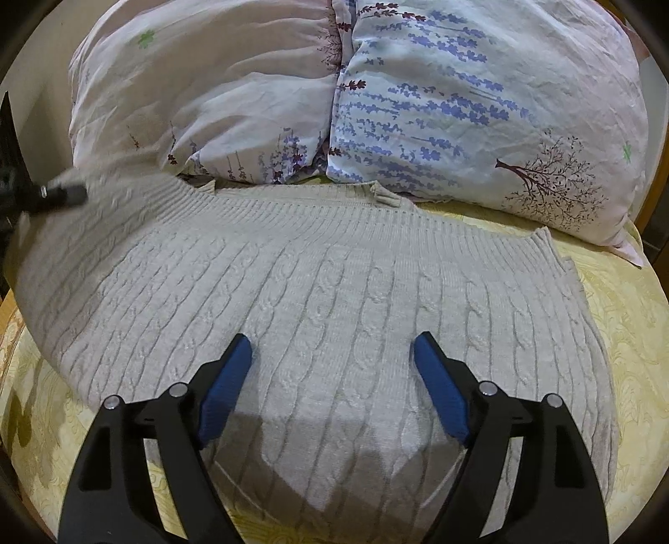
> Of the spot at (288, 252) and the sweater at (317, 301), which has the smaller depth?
sweater at (317, 301)
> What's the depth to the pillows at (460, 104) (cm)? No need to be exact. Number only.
15
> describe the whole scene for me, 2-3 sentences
A light grey cable-knit sweater lies across a pale yellow patterned cover. Two white pillows with plant prints sit behind it. Two black gripper fingers with blue pads reach in from the bottom, and another dark gripper-like part shows at the left edge.
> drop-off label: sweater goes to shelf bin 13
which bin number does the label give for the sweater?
bin 13
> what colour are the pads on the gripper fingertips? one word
blue
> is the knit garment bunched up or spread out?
spread out
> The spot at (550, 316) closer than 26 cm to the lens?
Yes
